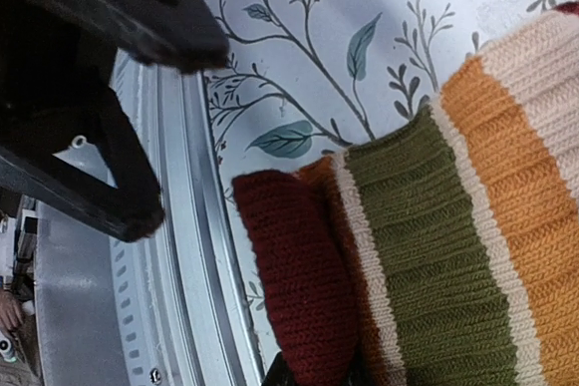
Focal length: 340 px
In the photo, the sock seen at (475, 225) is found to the right of the gripper.
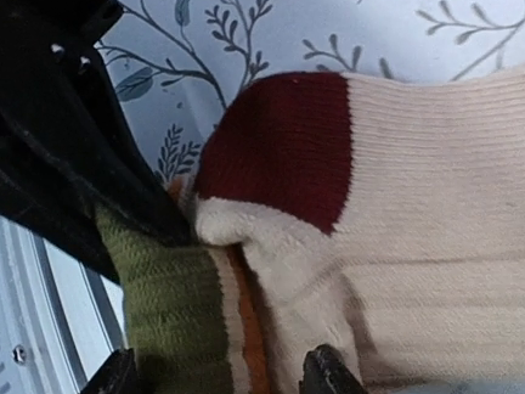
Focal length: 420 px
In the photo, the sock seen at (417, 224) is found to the right of the gripper.
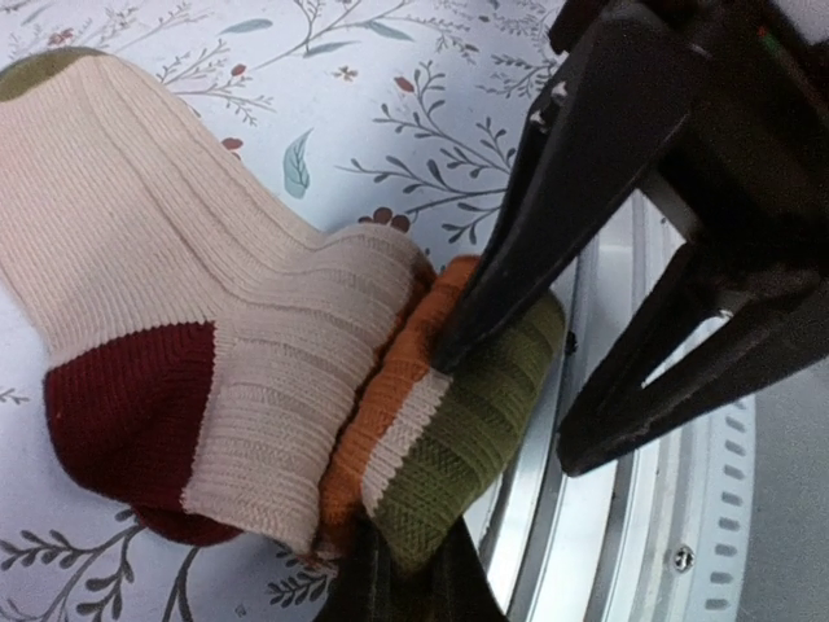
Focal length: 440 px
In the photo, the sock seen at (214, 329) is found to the left of the gripper.
